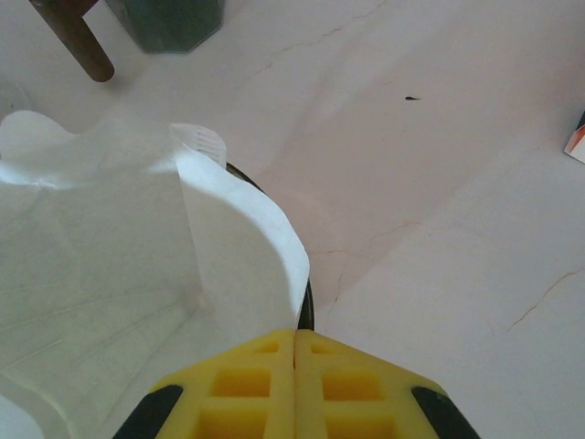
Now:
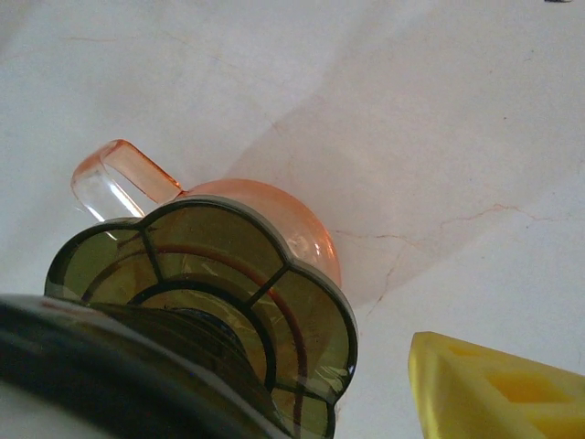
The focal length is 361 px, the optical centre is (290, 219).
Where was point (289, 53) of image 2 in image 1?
[256, 138]
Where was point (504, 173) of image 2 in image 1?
[405, 200]
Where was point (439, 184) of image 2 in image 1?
[364, 211]
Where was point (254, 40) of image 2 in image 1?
[233, 133]
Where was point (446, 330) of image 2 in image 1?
[389, 319]
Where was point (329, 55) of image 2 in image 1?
[281, 138]
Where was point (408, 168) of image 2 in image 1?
[341, 203]
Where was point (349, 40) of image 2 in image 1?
[293, 128]
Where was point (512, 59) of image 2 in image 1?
[395, 132]
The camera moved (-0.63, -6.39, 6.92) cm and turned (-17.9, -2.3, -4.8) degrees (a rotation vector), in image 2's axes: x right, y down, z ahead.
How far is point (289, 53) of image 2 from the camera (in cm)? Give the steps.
Match in image 1: (256, 138)
Lens distortion: small
Corrected for the turn = (256, 138) rotated by (17.9, 2.3, 4.8) degrees = (280, 4)
Shift in y = 4 - 53 = -49 px
Pixels from centre = 4 - 219 = -215 px
Depth = (focal length * move down - pixels from centre * move ahead) / shift = (361 * (-6.39) - (-215) * 6.92) / (-49) = (-2306.79 - (-1487.8)) / (-49) = -818.99 / (-49) = 16.7 cm
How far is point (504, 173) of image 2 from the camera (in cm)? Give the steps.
Match in image 1: (405, 200)
Lens distortion: small
Corrected for the turn = (405, 200) rotated by (17.9, 2.3, 4.8) degrees = (436, 92)
Shift in y = 92 - 173 = -81 px
Pixels from centre = 92 - 219 = -127 px
Depth = (focal length * move down - pixels from centre * move ahead) / shift = (361 * (-6.39) - (-127) * 6.92) / (-81) = (-2306.79 - (-878.84)) / (-81) = -1427.95 / (-81) = 17.6 cm
